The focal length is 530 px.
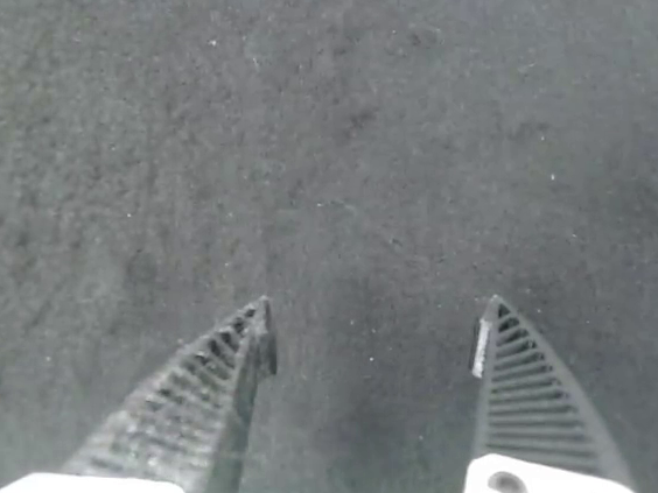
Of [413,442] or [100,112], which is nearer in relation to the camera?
[413,442]

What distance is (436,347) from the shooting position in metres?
0.159

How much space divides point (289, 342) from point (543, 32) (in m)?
0.140

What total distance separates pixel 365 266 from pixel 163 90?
0.091 metres

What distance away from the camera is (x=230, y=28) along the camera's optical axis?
187 mm

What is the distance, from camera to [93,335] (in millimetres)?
158

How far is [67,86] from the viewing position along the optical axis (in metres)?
0.179

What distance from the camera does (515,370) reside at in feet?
0.339

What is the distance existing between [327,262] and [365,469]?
6.0 cm

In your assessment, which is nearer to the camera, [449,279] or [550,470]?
[550,470]

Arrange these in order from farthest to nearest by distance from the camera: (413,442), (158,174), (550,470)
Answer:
(158,174)
(413,442)
(550,470)

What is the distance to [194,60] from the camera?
18.3 centimetres

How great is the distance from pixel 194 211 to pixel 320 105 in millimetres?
55

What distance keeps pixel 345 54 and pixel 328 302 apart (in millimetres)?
88

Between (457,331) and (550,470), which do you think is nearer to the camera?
(550,470)

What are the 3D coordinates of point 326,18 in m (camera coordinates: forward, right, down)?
(0.189, -0.001, -0.081)

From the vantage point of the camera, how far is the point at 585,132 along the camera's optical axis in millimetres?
179

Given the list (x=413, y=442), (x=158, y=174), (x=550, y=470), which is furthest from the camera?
(x=158, y=174)

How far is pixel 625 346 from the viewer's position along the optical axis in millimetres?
161

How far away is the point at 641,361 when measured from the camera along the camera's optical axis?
16.0cm

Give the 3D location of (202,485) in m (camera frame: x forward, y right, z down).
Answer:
(0.080, -0.019, 0.036)

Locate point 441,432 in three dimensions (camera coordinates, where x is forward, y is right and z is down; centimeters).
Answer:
(15.2, 3.2, 5.3)

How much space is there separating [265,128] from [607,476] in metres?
0.137
